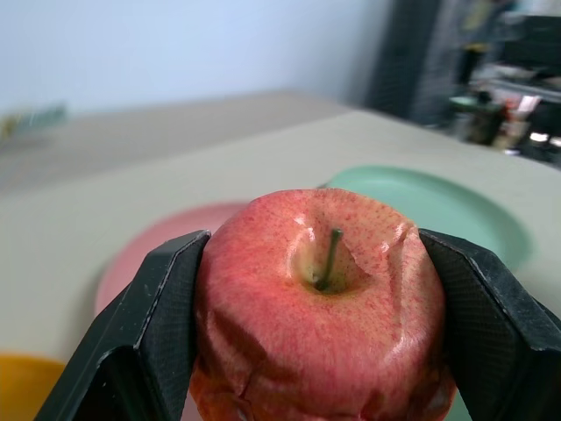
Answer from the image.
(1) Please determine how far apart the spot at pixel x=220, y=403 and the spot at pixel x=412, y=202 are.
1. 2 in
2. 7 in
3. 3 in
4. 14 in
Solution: 4
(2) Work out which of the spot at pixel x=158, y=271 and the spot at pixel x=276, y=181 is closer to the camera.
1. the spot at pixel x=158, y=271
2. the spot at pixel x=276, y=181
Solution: 1
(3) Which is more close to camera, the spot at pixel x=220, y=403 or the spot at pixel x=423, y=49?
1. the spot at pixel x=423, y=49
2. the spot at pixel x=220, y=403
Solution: 2
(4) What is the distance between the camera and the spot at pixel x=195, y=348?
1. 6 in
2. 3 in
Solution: 2
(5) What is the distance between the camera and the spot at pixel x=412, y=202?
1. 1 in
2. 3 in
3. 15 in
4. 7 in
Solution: 3
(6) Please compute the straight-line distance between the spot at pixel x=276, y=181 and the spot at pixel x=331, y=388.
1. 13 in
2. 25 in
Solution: 1
